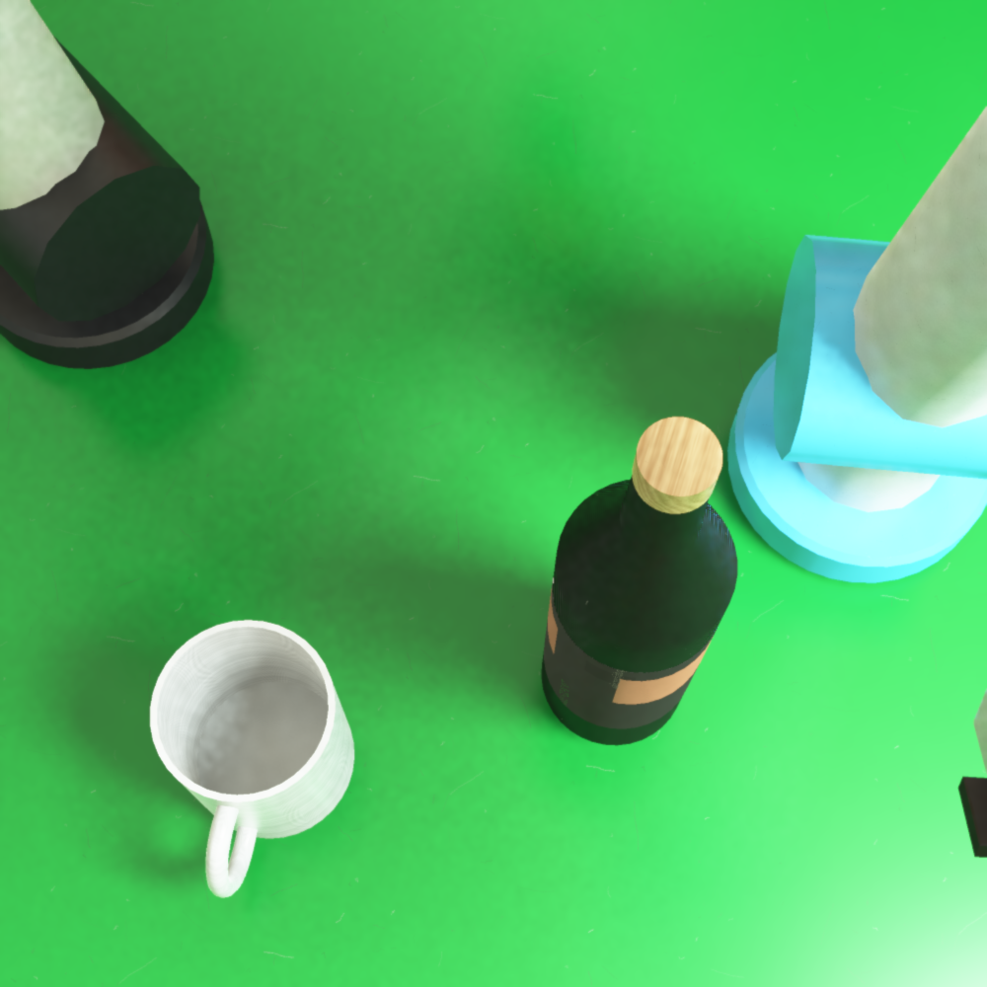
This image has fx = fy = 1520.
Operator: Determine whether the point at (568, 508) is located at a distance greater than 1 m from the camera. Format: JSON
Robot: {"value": false}
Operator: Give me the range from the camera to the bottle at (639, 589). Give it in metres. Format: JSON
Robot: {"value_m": 0.594}
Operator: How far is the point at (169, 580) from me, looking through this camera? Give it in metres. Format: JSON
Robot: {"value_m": 0.824}
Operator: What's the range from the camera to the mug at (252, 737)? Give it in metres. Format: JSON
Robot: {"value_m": 0.789}
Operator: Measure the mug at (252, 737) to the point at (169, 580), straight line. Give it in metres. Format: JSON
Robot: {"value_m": 0.101}
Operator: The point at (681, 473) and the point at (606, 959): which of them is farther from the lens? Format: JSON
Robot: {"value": "point at (606, 959)"}
